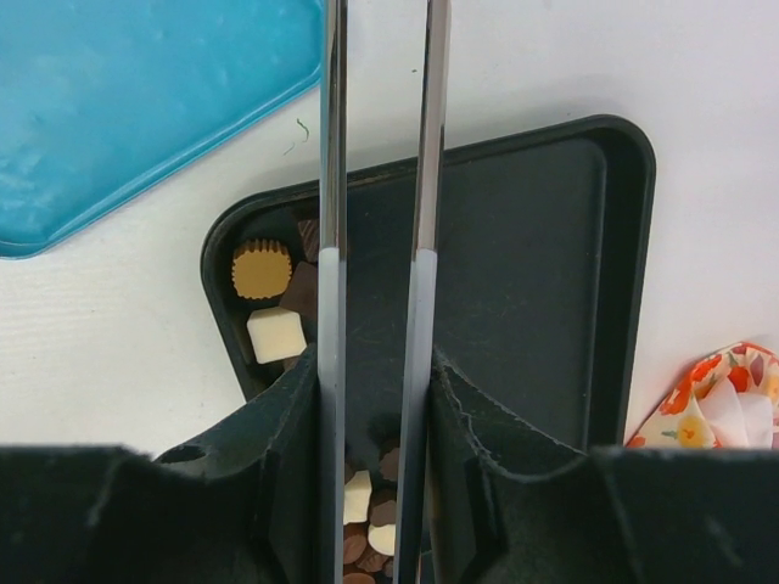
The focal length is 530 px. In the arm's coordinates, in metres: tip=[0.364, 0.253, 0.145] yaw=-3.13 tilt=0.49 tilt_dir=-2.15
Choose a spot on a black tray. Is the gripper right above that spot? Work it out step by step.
Black tray: at (544, 203)
Where the gripper would land: (304, 216)
Gap right in the image ~ 0.138 m
Gap up in the image ~ -0.010 m (as if seen from straight overhead; perspective puts the point's pixel above the landing spot)
Image right, in the arm's axes = (cos(yaw), sin(yaw)) = (cos(-3.13), sin(-3.13)) = (-1.000, -0.012)
Image up, in the arm's axes = (-sin(yaw), cos(yaw)) = (0.012, -1.000)
Move = gap right * image right + gap up * image up = 0.138 * (-1.000, -0.012) + (-0.010) * (0.012, -1.000) = (-0.138, 0.008) m
Goal = tip + move = (0.364, 0.253) + (-0.138, 0.008) = (0.226, 0.261) m
Length of the move = sqrt((-0.138)**2 + 0.008**2) = 0.138 m
Lined up (within 0.02 m)? 0.138 >= 0.02, so no
